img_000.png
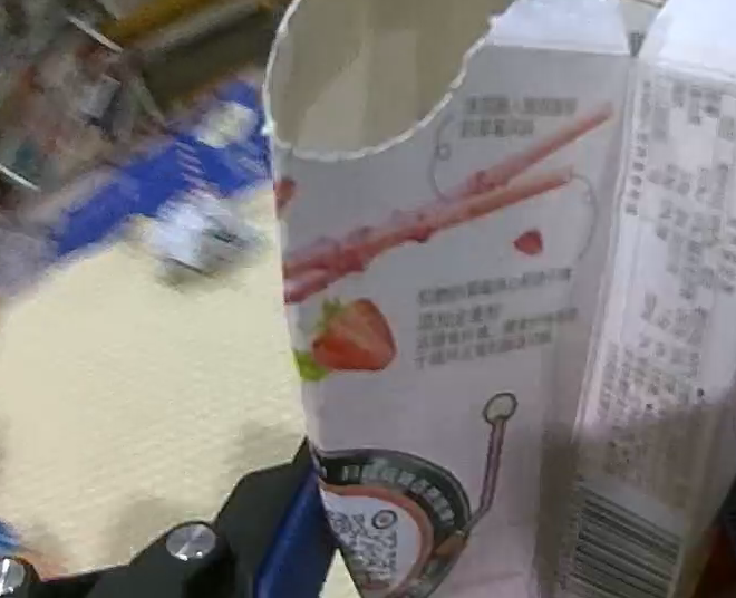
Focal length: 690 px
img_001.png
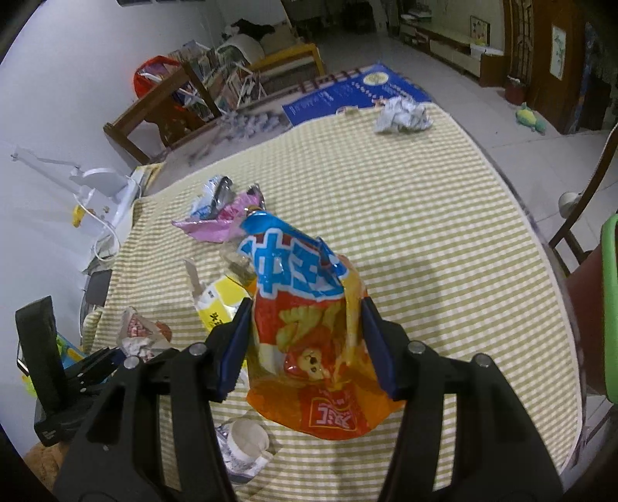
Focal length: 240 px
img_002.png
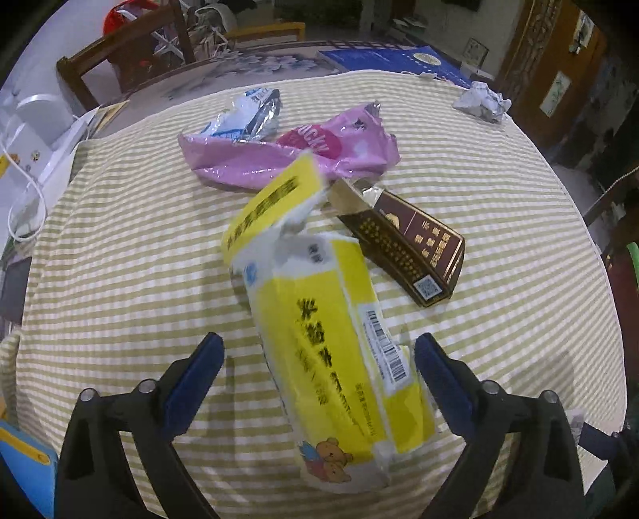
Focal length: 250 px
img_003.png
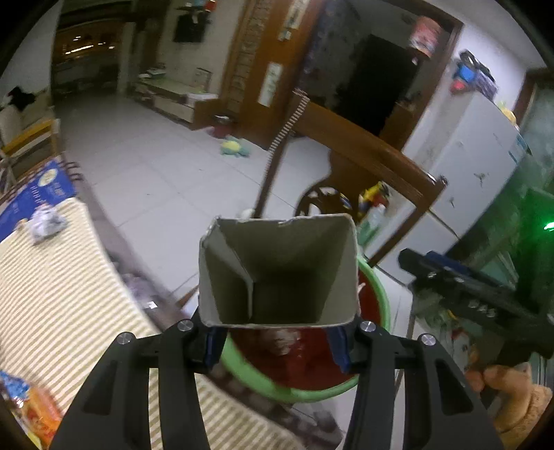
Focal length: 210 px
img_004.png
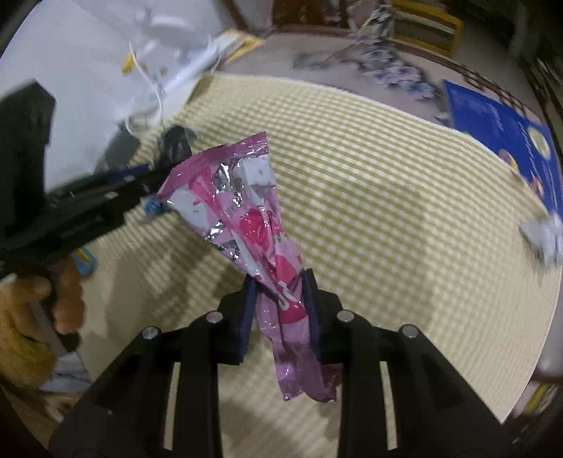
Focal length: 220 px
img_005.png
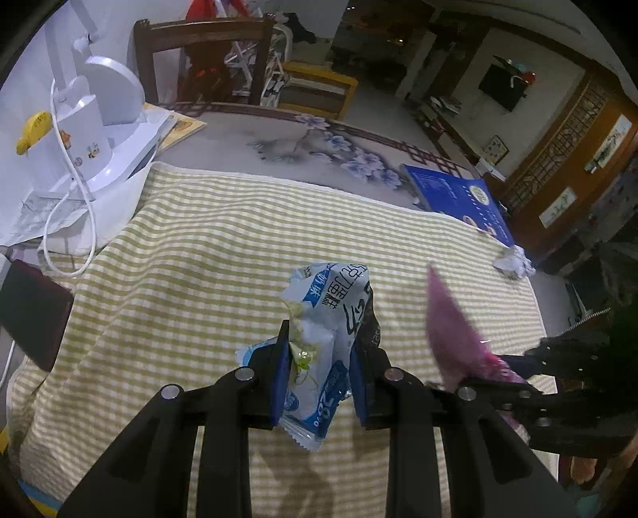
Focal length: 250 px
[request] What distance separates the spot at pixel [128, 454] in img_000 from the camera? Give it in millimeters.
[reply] 429
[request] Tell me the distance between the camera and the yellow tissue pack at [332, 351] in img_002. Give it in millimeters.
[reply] 92
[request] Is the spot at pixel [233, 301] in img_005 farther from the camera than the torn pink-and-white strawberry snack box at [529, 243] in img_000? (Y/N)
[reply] Y
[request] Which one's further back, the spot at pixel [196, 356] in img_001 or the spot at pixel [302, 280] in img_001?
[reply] spot at pixel [302, 280] in img_001
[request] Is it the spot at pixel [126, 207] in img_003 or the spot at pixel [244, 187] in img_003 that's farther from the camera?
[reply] spot at pixel [244, 187] in img_003
